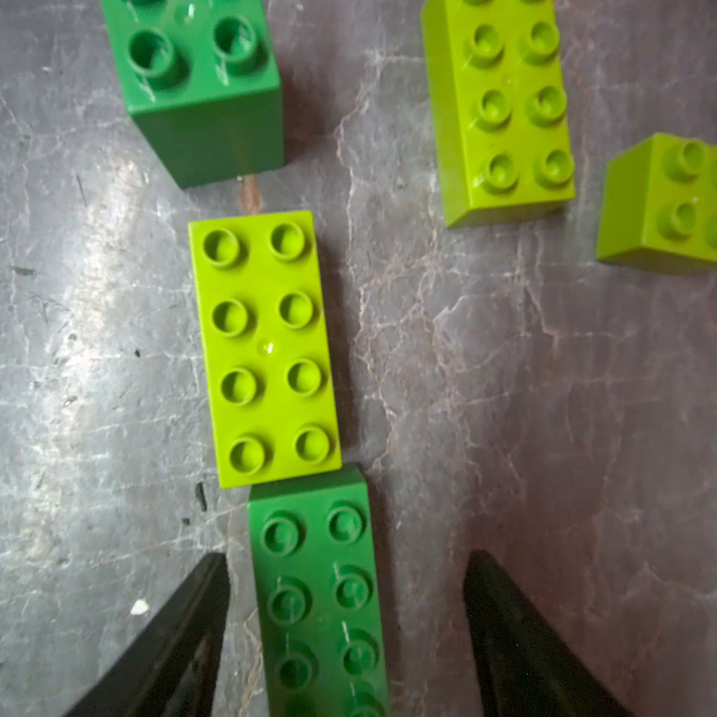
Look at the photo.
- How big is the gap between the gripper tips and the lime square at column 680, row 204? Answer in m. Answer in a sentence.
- The gap from the gripper tips to the lime square at column 680, row 204 is around 0.131 m.
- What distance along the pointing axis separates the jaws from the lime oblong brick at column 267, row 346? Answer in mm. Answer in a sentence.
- The approach depth from the fingertips to the lime oblong brick at column 267, row 346 is about 30 mm.
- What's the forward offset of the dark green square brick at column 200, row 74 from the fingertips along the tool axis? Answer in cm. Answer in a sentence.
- The gripper's remaining advance to be level with the dark green square brick at column 200, row 74 is 3.4 cm.
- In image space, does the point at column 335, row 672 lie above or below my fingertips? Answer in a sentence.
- The point at column 335, row 672 appears below the fingertips in the shot.
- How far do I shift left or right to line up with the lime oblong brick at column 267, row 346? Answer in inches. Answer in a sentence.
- To line the gripper up with the lime oblong brick at column 267, row 346, it needs to move 0.8 in to the left.
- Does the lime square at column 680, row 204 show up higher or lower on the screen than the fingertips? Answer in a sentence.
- The lime square at column 680, row 204 is higher in the frame.
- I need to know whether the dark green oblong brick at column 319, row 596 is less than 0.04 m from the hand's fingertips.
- Yes
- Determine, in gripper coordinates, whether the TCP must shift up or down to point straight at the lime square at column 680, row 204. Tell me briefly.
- It's up.
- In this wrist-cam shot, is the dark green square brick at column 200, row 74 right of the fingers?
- No
